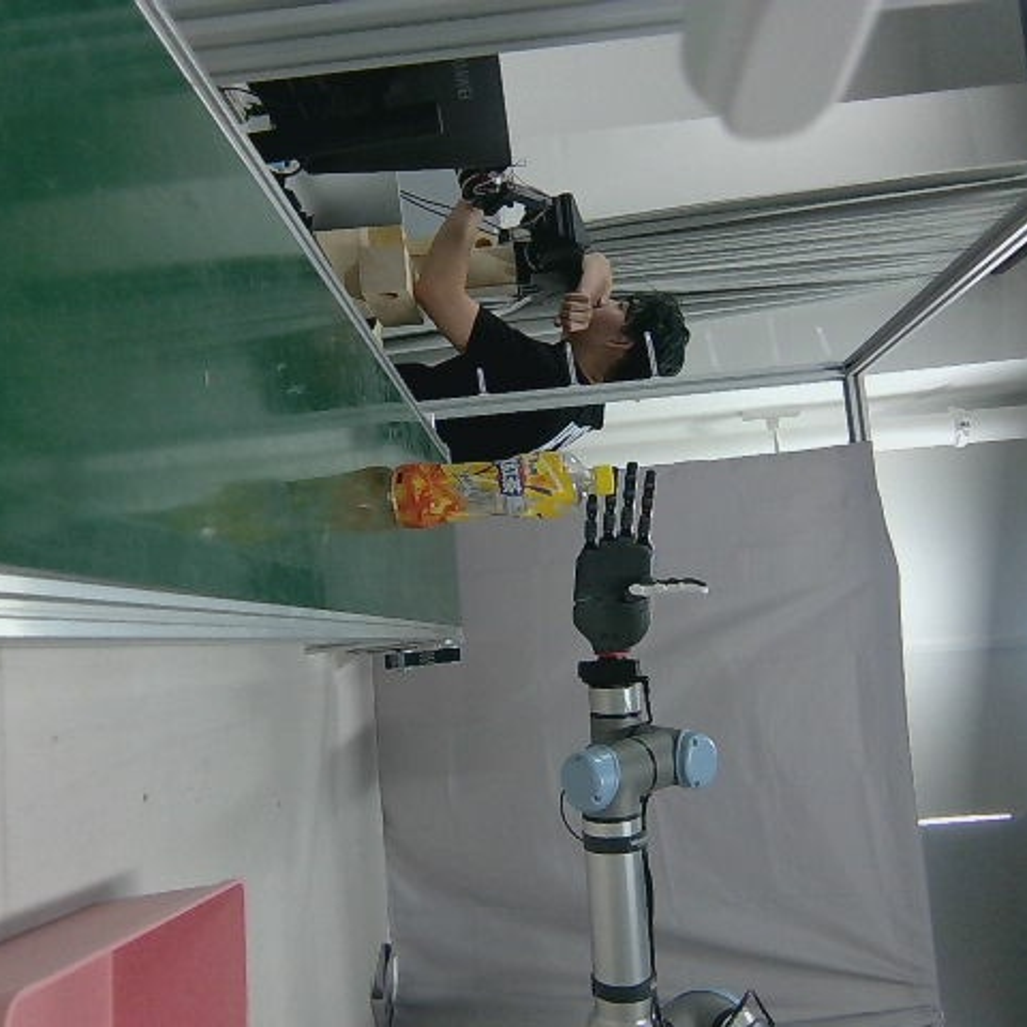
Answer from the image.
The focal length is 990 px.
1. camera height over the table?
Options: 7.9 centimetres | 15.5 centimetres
15.5 centimetres
